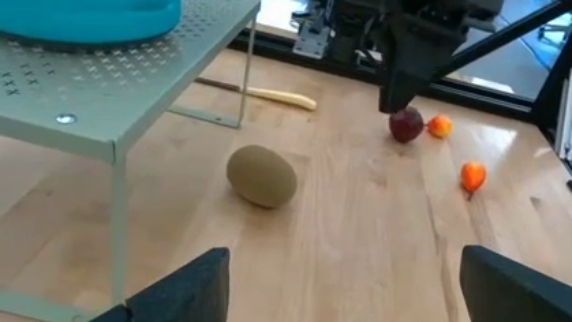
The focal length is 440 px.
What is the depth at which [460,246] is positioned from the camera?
17.24 inches

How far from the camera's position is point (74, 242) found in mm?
355

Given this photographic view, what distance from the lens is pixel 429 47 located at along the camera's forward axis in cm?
35.9

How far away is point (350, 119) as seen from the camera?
636mm

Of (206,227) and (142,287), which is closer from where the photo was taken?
(142,287)

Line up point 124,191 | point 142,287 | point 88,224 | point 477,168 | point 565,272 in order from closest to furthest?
point 124,191 < point 142,287 < point 88,224 < point 565,272 < point 477,168

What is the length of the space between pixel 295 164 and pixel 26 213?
0.882 ft

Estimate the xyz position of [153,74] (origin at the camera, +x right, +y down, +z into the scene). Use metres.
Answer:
(-0.082, -0.054, 0.281)

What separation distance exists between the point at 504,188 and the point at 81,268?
489 millimetres

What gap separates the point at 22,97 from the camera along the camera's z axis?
231 millimetres

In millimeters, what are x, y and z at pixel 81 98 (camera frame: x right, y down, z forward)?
(-109, -33, 241)

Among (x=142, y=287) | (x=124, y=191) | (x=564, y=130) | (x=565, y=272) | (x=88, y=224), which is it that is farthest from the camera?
(x=564, y=130)

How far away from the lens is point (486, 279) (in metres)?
0.09

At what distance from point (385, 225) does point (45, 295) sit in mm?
305

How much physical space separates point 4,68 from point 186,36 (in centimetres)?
13.1

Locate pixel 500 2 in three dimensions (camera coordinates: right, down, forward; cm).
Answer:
(14.7, -10.9, 30.1)

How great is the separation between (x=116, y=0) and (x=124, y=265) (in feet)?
0.51

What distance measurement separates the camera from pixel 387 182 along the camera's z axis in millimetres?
514

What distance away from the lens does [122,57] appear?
0.29 m

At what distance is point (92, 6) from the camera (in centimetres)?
26.0

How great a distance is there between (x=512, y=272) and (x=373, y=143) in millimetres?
507

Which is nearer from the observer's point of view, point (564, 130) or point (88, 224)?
point (88, 224)

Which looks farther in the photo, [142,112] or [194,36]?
[194,36]
